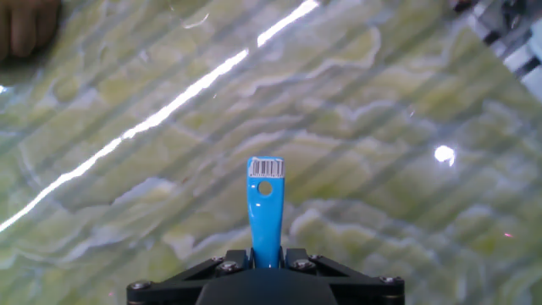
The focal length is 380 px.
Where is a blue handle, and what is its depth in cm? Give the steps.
Location: (264, 166)
Edges: (248, 212), (282, 212)
Apparent size = 282 - 248 = 34 px
True size ≈ 1.4 cm
Depth = focal length × true size / apparent size = 380 × 1.4 / 34 = 15.6 cm
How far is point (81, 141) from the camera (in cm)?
36.7
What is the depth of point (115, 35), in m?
0.38
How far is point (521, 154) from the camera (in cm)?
32.3
